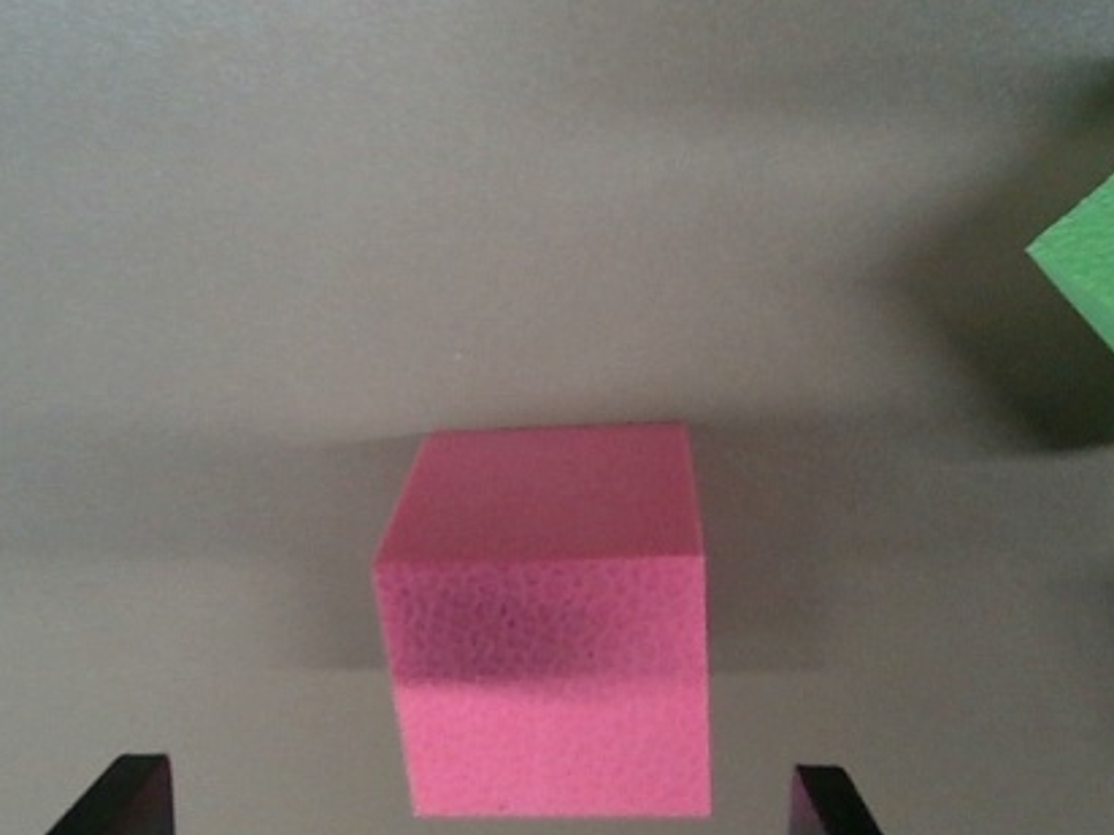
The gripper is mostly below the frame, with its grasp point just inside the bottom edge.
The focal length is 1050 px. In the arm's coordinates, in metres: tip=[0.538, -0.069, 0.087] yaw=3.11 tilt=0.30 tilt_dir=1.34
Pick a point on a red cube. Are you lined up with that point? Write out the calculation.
Red cube: at (547, 617)
Spot straight below the gripper: (505, 678)
Offset right in the image: about 0.009 m
Offset up in the image: about 0.014 m
Image right, in the arm's axes = (cos(yaw), sin(yaw)) = (cos(3.11), sin(3.11)) = (-1.000, 0.032)
Image up, in the arm's axes = (-sin(yaw), cos(yaw)) = (-0.032, -1.000)
Move = offset right * image right + offset up * image up = 0.009 * (-1.000, 0.032) + 0.014 * (-0.032, -1.000) = (-0.009, -0.014) m
Goal = tip + move = (0.538, -0.069) + (-0.009, -0.014) = (0.529, -0.083) m
Length of the move = sqrt((-0.009)^2 + (-0.014)^2) = 0.017 m
Lined up (within 0.02 m)? 0.017 < 0.02, so yes
